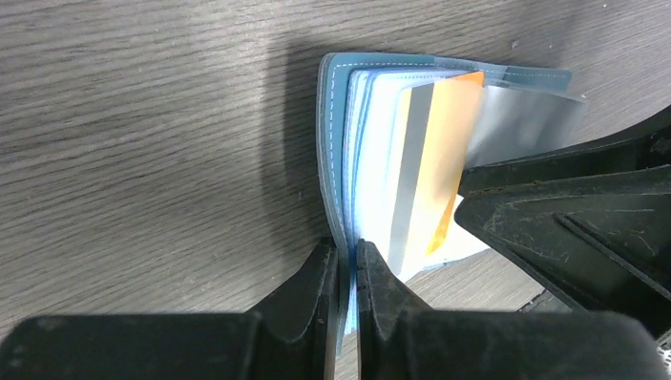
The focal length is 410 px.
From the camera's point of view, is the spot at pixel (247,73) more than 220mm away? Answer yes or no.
No.
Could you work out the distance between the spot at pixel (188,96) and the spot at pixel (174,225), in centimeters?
Roughly 3.9cm in a straight line.
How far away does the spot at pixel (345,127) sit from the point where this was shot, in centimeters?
I'd estimate 12.9cm.
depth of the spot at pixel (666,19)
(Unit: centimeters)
Roughly 25.5cm from the viewpoint.
